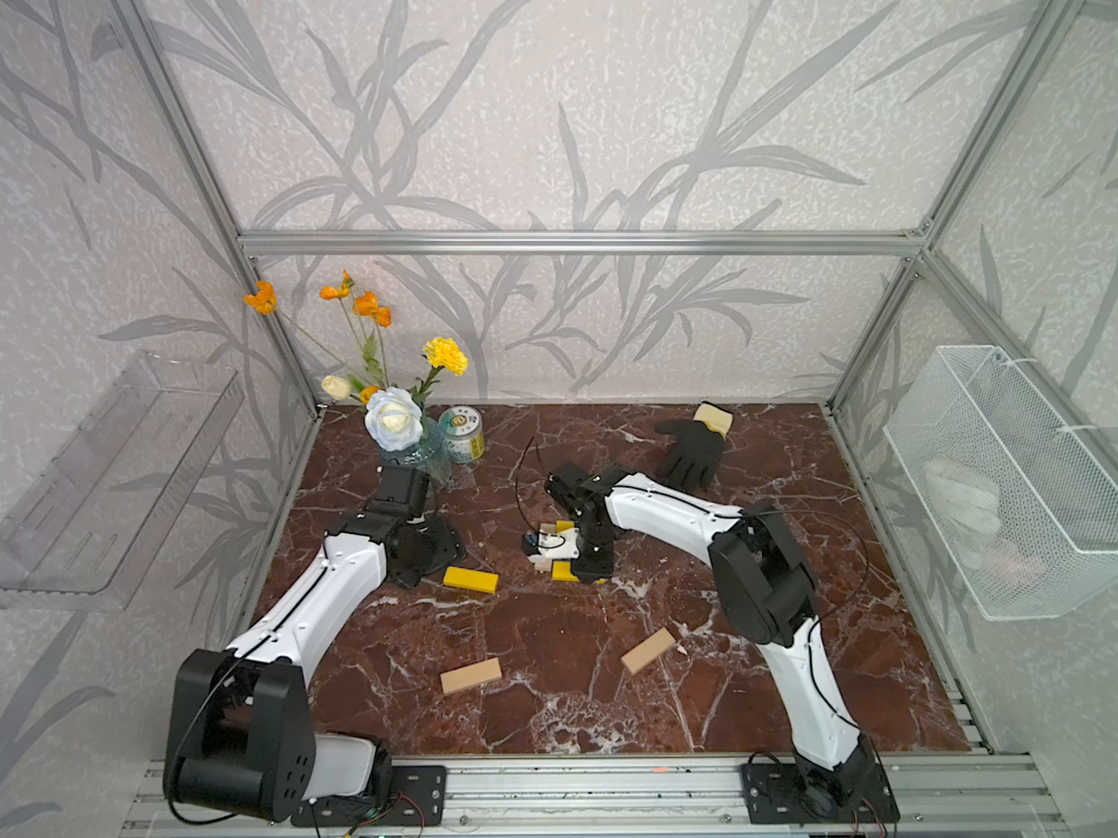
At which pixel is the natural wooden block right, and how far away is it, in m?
(639, 657), 0.875 m
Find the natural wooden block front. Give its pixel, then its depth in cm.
(488, 670), 85.8 cm
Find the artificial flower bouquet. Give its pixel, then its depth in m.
(395, 421), 0.756 m
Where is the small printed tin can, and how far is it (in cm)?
(461, 427), 107.6 cm
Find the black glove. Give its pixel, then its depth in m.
(693, 448), 1.157 m
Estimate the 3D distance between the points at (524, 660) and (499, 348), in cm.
62.8
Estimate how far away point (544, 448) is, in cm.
115.8
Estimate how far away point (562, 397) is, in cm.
126.7
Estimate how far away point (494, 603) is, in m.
0.937
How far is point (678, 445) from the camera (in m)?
1.154
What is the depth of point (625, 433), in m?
1.178
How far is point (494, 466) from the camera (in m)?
1.126
